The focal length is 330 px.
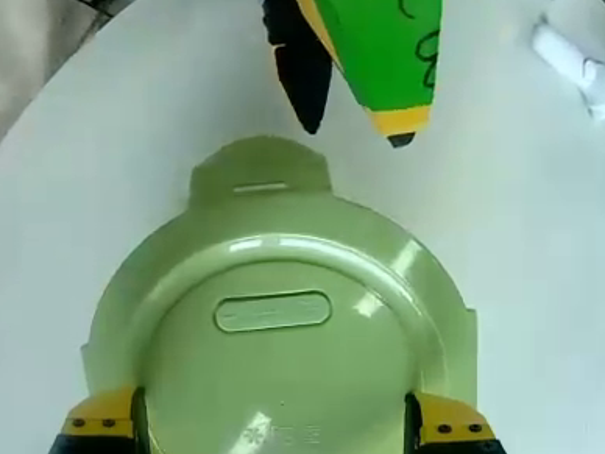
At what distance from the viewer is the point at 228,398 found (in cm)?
11.4

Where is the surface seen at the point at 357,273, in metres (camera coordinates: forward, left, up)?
(0.121, -0.021, -0.017)

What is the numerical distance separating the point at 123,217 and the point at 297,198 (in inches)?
5.14

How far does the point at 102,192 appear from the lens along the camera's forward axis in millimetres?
190

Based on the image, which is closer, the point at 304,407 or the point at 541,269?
the point at 304,407

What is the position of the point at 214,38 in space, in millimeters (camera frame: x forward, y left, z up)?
(211, 64, 141)

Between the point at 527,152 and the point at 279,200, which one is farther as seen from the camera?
the point at 527,152

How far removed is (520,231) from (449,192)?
65 mm

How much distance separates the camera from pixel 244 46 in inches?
8.32

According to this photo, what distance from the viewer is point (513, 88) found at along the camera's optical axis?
0.22 meters

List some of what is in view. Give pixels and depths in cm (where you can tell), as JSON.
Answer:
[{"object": "round green food storage container", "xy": [279, 358], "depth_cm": 11.8}, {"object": "white desk", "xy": [583, 231]}]

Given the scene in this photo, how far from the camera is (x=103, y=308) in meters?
0.11

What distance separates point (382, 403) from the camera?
0.380 ft

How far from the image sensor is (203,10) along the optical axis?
21.6 cm

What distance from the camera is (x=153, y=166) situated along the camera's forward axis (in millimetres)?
195

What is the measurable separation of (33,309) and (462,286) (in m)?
0.30
